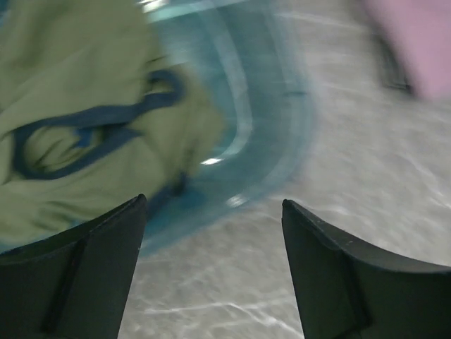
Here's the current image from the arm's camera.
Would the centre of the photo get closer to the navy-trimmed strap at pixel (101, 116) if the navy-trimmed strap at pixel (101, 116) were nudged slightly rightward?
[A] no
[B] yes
[B]

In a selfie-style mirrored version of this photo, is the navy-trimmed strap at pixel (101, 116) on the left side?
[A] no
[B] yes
[A]

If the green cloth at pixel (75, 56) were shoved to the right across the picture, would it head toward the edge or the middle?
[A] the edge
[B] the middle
[B]

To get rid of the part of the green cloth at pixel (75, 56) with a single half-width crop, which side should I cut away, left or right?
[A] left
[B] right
[A]

